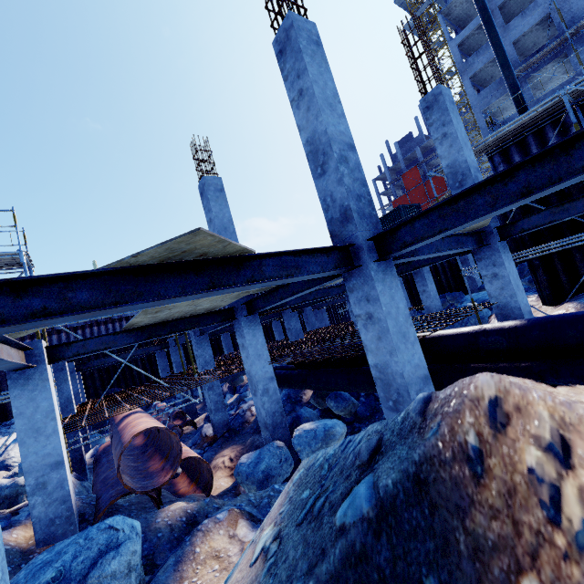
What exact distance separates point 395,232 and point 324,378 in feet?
19.7

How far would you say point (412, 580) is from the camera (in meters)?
0.65

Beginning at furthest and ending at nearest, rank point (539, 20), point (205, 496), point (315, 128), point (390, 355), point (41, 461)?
1. point (539, 20)
2. point (205, 496)
3. point (41, 461)
4. point (315, 128)
5. point (390, 355)

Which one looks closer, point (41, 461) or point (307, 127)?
point (307, 127)

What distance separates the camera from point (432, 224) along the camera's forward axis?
3871 mm

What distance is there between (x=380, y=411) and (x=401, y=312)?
5.02m

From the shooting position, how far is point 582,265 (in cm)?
940

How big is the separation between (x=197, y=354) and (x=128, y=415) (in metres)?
3.93

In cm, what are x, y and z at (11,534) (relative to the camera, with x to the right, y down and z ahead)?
(-534, 461, 555)

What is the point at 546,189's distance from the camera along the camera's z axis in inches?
110

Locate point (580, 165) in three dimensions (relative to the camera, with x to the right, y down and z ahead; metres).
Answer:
(2.67, -1.17, 2.70)

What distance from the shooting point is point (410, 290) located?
2338cm

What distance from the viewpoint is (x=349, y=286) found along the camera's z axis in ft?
16.0

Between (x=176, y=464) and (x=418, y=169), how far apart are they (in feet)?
227

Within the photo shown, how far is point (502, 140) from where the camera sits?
33.4ft

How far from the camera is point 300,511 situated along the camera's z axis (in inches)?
43.3

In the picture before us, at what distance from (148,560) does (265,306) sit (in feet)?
17.2

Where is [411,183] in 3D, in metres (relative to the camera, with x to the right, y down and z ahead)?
(25.03, -22.55, 60.91)

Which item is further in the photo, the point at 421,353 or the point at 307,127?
the point at 307,127

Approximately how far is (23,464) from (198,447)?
7.22 meters

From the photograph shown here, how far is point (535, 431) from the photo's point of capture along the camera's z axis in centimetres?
62

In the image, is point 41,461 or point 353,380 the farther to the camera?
point 353,380

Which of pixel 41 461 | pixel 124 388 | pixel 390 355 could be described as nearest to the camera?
pixel 390 355
